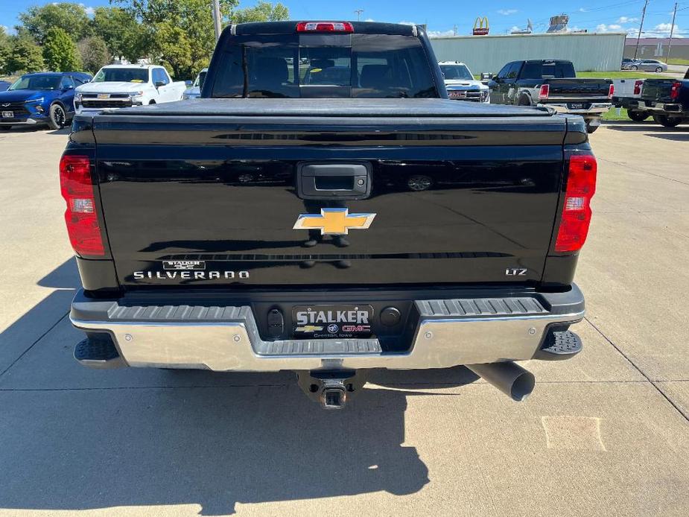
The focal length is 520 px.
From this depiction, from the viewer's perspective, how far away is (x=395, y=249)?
235cm

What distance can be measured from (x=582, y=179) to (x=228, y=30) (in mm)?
3279

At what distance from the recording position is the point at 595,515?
2453 mm

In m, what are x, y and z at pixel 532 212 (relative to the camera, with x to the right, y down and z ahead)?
(0.84, -0.20, 2.32)

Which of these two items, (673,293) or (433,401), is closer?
(433,401)

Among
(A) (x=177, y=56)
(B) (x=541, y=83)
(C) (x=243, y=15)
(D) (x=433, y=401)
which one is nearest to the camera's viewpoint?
(D) (x=433, y=401)

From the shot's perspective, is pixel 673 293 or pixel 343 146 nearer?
pixel 343 146

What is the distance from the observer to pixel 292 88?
4.34 metres

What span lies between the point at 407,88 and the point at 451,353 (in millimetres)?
2769

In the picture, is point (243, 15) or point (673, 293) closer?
point (673, 293)

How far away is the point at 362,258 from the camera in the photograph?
7.74ft

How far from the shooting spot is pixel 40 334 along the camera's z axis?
4.07 metres

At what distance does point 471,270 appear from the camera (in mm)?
2422

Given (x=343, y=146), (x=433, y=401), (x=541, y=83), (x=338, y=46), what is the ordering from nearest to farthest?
1. (x=343, y=146)
2. (x=433, y=401)
3. (x=338, y=46)
4. (x=541, y=83)

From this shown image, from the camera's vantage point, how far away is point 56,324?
424 cm

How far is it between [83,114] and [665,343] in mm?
4137

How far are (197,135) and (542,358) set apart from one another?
1.86 m

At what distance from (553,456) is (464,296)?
1.13 metres

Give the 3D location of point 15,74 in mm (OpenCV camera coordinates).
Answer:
(-29792, -16615, 47344)

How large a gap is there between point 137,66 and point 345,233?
679 inches

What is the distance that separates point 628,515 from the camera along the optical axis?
8.04ft

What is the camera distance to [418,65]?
4.36 metres

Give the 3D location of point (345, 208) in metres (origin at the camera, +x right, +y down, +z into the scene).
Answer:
(0.01, -0.22, 2.26)
